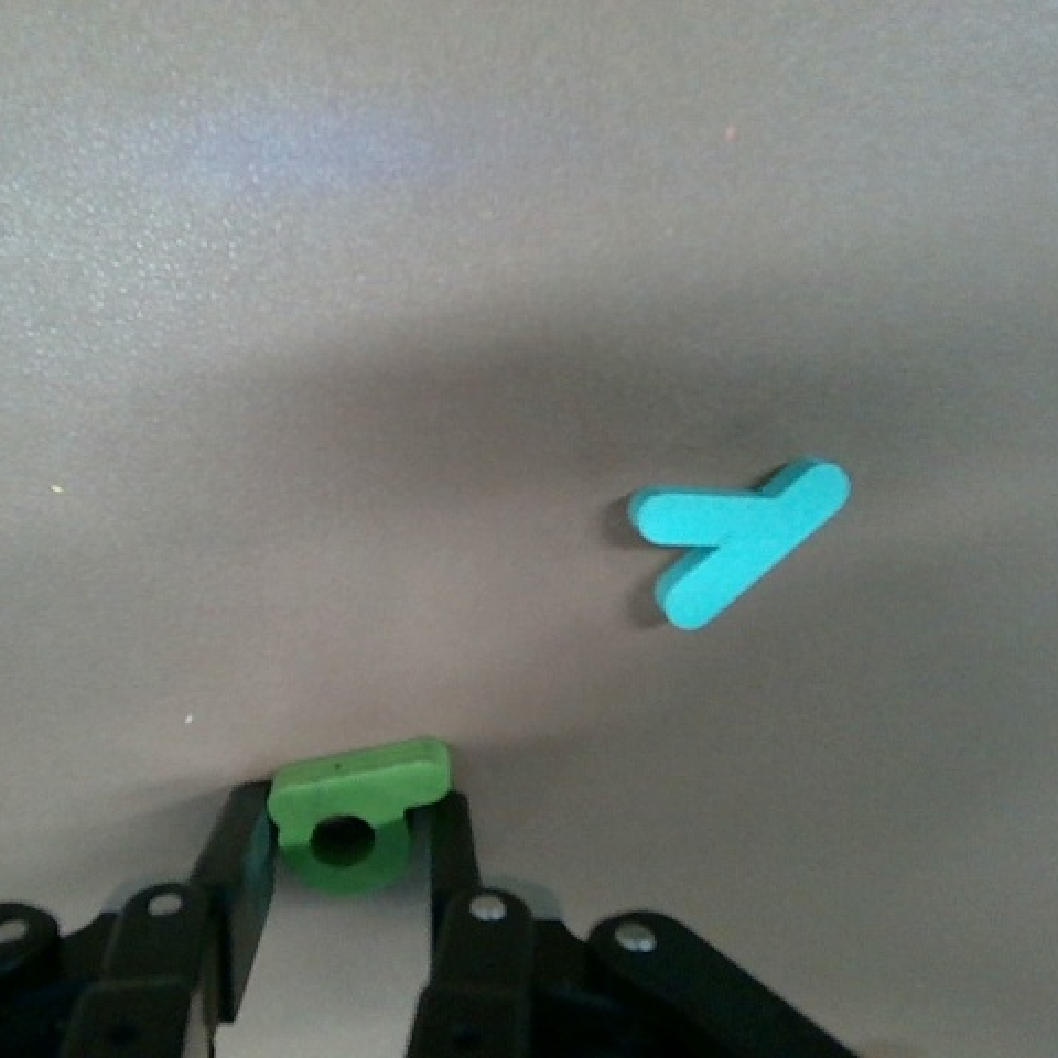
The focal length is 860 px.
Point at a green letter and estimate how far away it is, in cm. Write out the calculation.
Pixel: (353, 810)
Opposite edges: (353, 753), (379, 887)
Apparent span = √((379 − 353)² + (887 − 753)²) = 136 px
Real span ≈ 2.4 cm
Depth = focal length × real span ÷ apparent span = 860 × 2.4 ÷ 136 = 15.2 cm
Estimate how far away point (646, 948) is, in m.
0.106
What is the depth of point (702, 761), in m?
0.152
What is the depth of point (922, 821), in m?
0.153
